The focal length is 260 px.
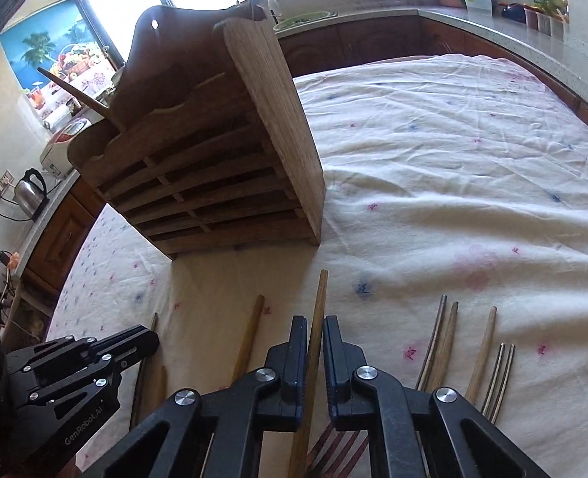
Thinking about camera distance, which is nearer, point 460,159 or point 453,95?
point 460,159

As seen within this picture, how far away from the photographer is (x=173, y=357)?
0.154 meters

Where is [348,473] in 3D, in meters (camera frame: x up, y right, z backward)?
(-0.107, 0.023, -0.081)

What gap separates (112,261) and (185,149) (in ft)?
0.761

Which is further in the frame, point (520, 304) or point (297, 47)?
point (297, 47)

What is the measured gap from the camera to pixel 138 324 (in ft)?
0.609

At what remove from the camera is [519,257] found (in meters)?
0.109

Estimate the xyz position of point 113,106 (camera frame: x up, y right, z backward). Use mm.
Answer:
(71, -95, -99)

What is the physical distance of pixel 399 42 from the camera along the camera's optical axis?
0.818 meters

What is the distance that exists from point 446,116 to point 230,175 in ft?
0.718

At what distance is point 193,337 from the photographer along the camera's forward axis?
15.8 cm

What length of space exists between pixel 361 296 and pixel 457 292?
0.054m

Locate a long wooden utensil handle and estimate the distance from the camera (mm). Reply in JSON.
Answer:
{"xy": [320, 300], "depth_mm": 137}

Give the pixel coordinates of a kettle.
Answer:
(31,194)

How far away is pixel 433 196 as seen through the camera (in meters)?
0.157

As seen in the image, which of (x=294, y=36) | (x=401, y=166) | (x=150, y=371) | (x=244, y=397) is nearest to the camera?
(x=244, y=397)

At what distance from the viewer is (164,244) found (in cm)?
19.8

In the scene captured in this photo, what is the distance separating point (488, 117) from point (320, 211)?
0.684 feet

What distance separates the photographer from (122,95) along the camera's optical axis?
0.331 ft
